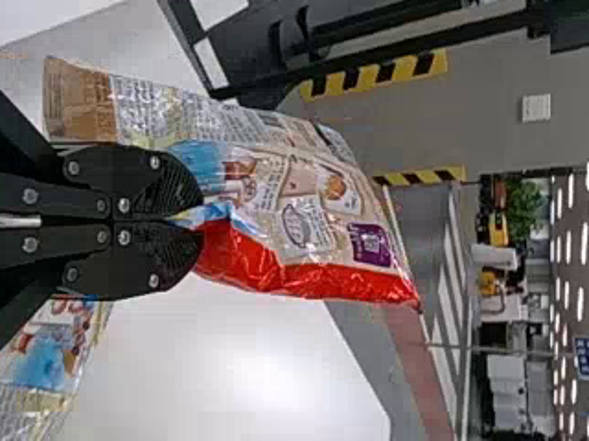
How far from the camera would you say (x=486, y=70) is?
1825 mm

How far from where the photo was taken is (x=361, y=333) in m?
2.926

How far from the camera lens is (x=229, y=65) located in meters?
1.705

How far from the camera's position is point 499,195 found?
32.293 feet

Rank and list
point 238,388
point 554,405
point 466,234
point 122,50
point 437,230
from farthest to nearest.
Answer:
point 554,405, point 466,234, point 437,230, point 238,388, point 122,50

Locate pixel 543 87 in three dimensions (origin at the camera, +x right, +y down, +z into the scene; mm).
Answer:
(1160, -623, 1754)

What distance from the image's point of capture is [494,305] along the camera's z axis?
887.0 centimetres

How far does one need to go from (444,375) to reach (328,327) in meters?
5.433

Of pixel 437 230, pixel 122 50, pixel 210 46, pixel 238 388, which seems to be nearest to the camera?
pixel 122 50

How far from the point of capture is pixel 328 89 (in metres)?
2.126

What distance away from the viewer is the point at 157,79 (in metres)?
0.433

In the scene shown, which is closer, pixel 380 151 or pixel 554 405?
pixel 380 151

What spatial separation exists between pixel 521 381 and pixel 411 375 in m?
6.368

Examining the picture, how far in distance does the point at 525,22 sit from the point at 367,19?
4.680 ft

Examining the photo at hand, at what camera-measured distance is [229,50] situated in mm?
1710

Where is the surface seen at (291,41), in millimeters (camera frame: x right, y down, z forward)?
(-11, -946, 2104)

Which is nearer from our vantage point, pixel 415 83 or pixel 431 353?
pixel 415 83

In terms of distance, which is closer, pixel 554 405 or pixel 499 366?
pixel 499 366

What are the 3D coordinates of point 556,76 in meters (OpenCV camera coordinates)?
(1.194, -0.660, 1.711)

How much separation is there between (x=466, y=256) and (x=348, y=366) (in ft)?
26.645

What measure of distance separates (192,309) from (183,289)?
0.092 ft

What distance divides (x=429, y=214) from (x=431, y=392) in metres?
2.266

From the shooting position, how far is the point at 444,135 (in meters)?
2.059
